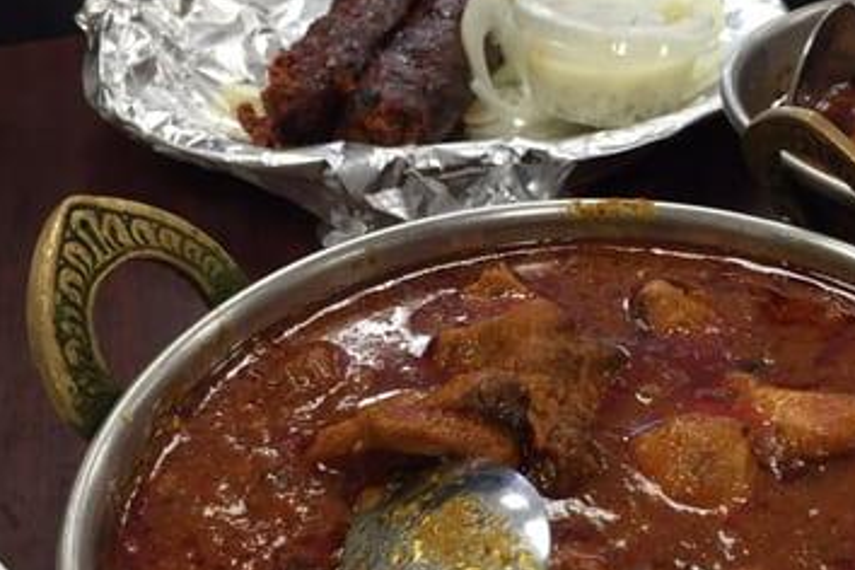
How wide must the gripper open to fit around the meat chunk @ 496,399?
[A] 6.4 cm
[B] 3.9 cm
B
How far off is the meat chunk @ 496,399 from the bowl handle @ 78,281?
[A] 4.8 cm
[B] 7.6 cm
B
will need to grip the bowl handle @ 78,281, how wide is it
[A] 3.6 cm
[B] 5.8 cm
A
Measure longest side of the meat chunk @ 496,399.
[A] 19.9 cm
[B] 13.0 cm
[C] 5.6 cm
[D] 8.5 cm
C
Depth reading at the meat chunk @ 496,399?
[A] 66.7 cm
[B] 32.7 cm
B
